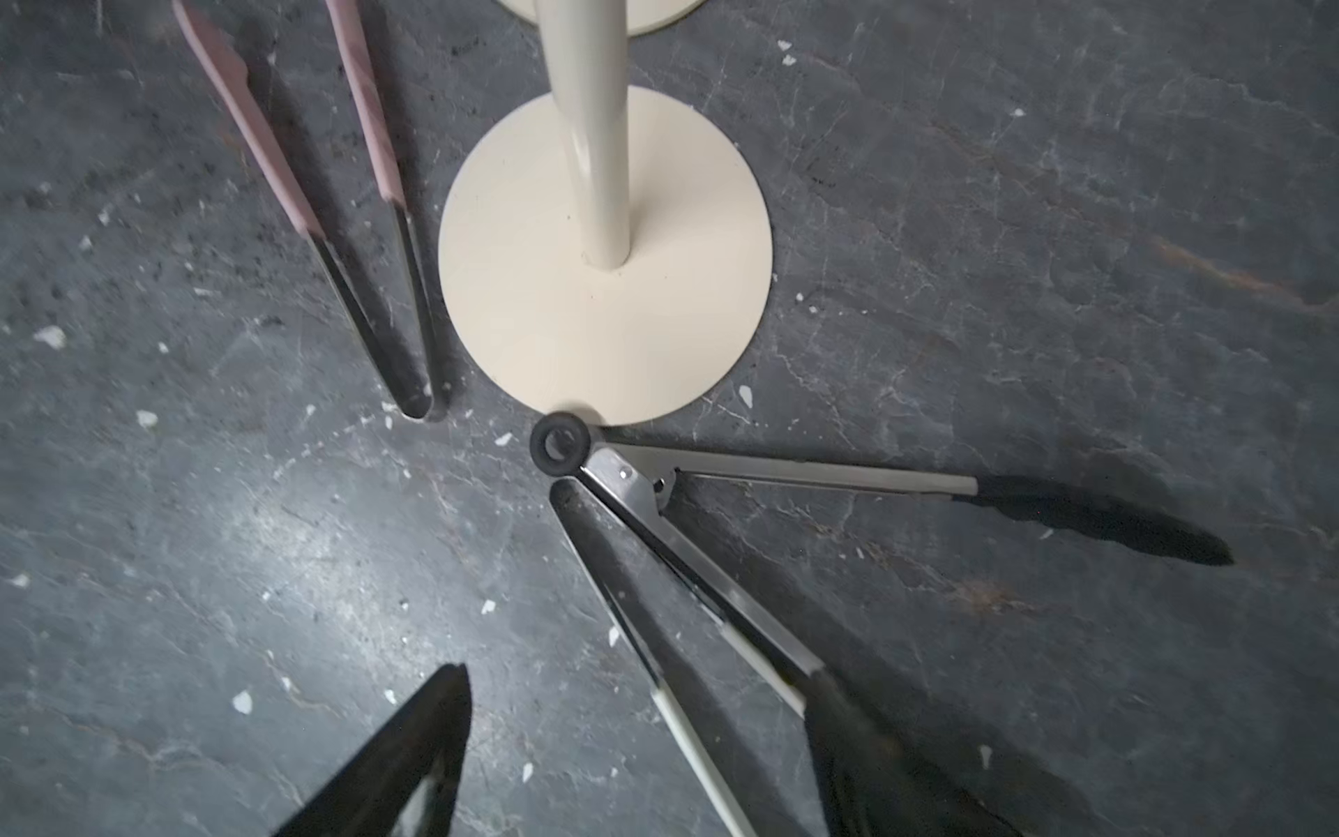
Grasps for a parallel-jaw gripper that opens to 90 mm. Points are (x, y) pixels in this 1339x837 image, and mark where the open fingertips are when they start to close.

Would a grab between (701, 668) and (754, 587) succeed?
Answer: Yes

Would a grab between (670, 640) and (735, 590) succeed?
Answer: No

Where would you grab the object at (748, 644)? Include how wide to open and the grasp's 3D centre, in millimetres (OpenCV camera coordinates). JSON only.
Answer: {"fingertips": [[716, 672], [758, 599]], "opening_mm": 30, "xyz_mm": [36, 78, 182]}

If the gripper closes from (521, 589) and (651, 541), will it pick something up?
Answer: Yes

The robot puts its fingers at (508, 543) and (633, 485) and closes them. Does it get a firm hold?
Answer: No

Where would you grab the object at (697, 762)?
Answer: [[630, 704], [693, 673]]

